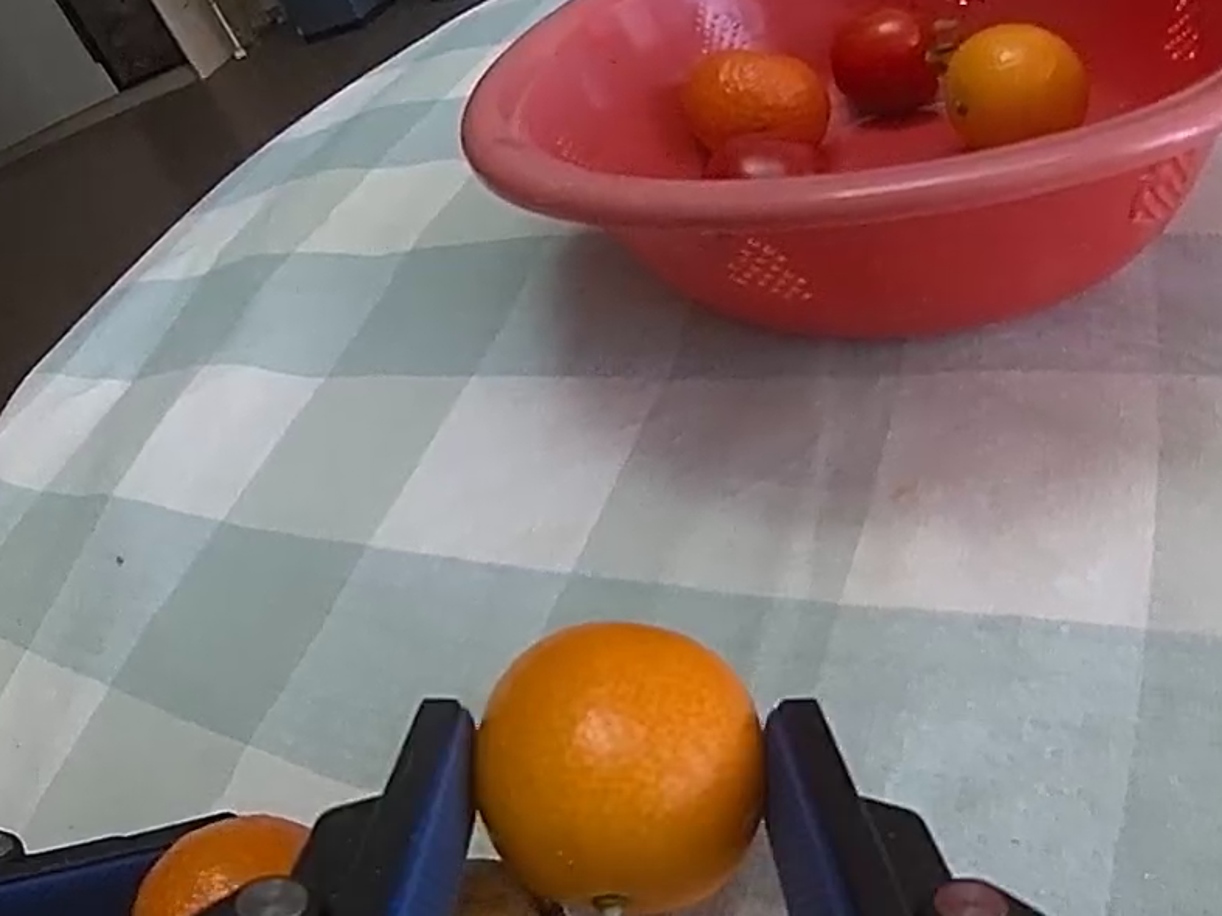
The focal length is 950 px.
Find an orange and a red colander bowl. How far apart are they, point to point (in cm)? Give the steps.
Orange: at (615, 749), depth ≈ 10.8 cm
Red colander bowl: at (1185, 19), depth ≈ 18.3 cm
Gap across the image ≈ 20.2 cm
Depth gap = 18.3 − 10.8 = 7.5 cm
Total distance = √(gap across the image² + depth gap²) = √(20.2² + 7.5²) = 21.5 cm
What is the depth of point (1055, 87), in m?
0.20
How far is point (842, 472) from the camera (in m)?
0.18
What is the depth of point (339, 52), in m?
2.27
